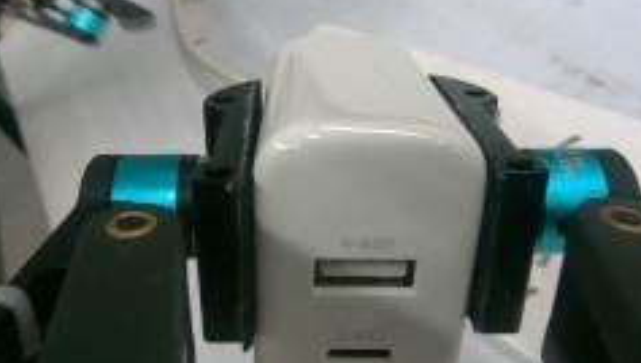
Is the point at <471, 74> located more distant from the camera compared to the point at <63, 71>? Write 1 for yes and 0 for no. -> 0
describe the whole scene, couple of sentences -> A black gripper with bright blue cylindrical parts at its joints has a glossy white charger between its jaws, with the charger's ports facing the camera. Behind it is a whitish surface with a pale curved line across it, and another dark piece with a blue part sits in the top left corner.
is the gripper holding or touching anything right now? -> Yes, it's holding a white charger between its two fingers.
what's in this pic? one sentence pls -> A wrist-camera view of a white USB charger between two black gripper fingers, over a pale surface.
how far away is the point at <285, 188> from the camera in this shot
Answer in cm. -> 8.1 centimetres
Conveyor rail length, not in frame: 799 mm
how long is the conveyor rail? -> The conveyor rail is 799 mm long.
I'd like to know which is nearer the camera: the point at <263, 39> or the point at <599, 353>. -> The point at <599, 353>
